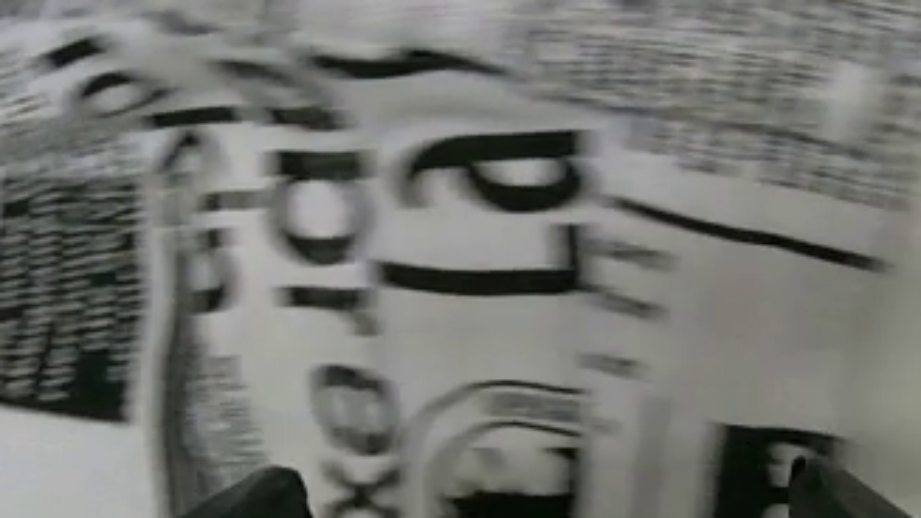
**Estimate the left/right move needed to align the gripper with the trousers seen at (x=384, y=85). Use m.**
left 0.023

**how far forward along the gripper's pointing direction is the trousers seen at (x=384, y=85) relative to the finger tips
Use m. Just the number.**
0.049

